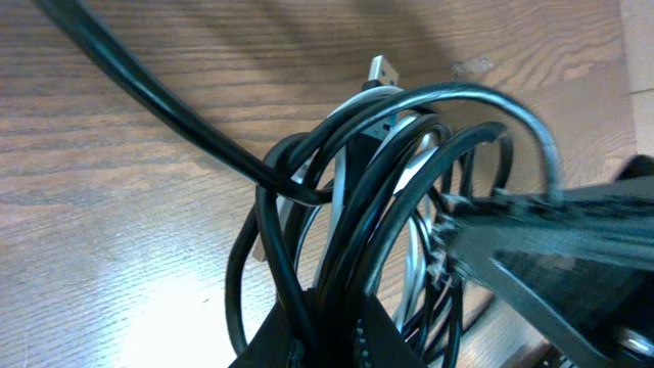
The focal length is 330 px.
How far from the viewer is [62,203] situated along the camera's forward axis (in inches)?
8.07

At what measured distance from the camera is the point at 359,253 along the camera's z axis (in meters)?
0.08

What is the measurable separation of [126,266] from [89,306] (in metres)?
0.03

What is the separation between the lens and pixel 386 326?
67 millimetres

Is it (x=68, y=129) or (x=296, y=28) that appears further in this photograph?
(x=296, y=28)

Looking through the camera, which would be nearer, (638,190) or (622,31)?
(638,190)

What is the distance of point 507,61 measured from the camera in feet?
1.49

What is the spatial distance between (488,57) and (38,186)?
0.48 metres

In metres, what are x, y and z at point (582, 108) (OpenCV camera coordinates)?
(0.441, -0.131, 0.571)

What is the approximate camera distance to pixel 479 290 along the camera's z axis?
1.375 feet

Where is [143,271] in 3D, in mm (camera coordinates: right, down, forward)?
(-128, 60, 227)

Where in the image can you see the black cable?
(347, 225)

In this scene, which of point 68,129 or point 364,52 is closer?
point 68,129

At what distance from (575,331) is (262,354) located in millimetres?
115

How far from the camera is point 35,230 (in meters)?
0.20

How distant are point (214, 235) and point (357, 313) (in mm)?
200

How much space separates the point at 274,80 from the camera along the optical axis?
0.911 ft

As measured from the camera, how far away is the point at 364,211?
8.6cm
